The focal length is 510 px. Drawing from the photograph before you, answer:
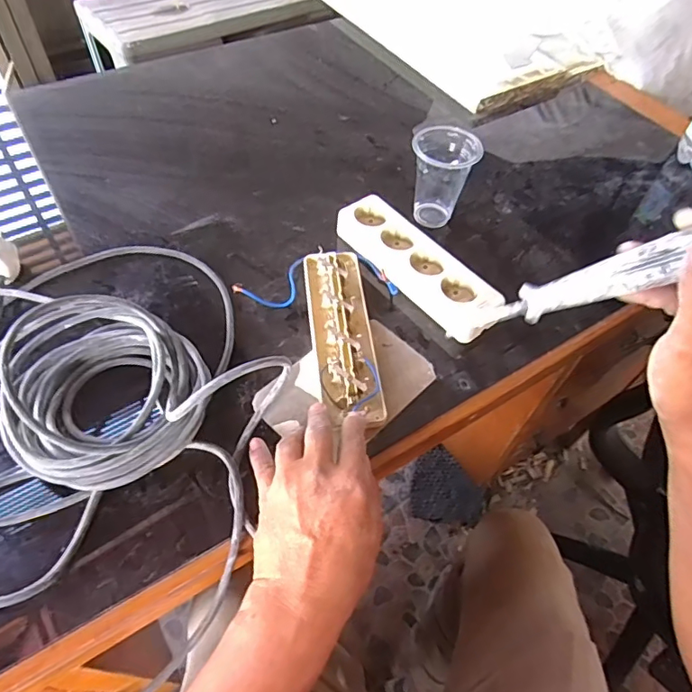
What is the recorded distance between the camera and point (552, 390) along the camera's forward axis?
0.644 meters

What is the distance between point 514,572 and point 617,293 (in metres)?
0.423

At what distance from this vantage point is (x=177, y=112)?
72.5cm

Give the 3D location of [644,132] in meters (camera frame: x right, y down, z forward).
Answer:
(0.442, -0.316, 0.761)

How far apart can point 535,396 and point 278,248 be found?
1.229 ft

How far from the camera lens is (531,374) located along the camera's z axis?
50.6 centimetres

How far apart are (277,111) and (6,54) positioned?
1985 millimetres

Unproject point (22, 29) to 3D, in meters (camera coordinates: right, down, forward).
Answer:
(-1.212, -1.185, 1.925)

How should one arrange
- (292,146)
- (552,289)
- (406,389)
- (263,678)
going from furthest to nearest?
(292,146)
(406,389)
(552,289)
(263,678)

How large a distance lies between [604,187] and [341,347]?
1.462ft

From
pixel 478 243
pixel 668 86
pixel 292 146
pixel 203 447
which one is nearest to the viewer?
pixel 203 447

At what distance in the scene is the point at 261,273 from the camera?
0.546 meters

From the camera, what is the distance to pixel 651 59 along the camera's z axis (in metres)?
0.817

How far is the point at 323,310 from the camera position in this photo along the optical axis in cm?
50.3

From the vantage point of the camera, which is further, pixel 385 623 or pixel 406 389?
pixel 385 623

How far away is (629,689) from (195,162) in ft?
3.927

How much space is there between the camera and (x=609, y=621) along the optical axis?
1032 mm

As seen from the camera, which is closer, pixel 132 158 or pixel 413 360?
pixel 413 360

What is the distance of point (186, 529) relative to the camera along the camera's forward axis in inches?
15.49

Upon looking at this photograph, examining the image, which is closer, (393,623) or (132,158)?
(132,158)

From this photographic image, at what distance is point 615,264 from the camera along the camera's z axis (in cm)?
34.5

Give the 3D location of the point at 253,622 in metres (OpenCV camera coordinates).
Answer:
(-0.056, 0.167, 0.311)

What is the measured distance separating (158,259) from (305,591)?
0.380 m
